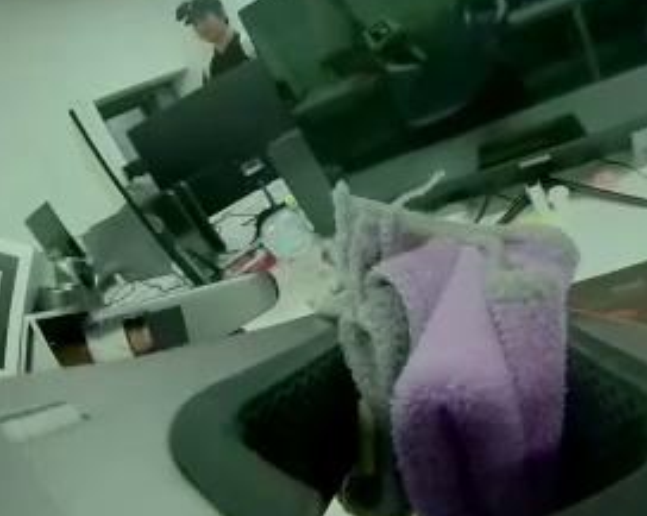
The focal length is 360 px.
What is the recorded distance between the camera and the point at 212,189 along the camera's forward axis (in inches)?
46.07

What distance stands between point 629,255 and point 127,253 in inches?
57.71

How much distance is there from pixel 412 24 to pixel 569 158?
0.352 metres

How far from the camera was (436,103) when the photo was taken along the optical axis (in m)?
0.421

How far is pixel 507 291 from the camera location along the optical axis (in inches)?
3.14

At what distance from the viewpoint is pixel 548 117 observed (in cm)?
37.1

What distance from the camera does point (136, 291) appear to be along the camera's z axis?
1328 mm

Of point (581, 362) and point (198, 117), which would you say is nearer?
point (581, 362)

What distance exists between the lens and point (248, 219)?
119.5cm

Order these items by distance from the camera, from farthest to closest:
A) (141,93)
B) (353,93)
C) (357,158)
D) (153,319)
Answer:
(141,93), (357,158), (353,93), (153,319)

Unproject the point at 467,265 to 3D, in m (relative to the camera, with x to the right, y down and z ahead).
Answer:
(0.038, 0.003, 0.095)

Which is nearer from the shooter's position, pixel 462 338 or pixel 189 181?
pixel 462 338

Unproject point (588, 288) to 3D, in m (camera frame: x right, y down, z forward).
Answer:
(0.290, 0.056, 0.350)

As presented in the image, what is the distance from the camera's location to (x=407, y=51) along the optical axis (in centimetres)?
38.9

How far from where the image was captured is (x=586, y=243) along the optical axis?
0.397 m

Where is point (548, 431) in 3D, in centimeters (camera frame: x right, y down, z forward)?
(4.7, 4.4, 7.5)

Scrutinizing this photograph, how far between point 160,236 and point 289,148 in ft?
0.941

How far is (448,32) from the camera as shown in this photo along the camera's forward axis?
352 mm

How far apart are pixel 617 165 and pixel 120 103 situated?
12.596ft

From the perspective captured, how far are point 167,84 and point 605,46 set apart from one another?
4.244 metres

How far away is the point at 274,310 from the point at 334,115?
1.291 ft

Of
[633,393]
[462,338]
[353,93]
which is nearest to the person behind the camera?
[633,393]

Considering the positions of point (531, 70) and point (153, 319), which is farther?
point (531, 70)
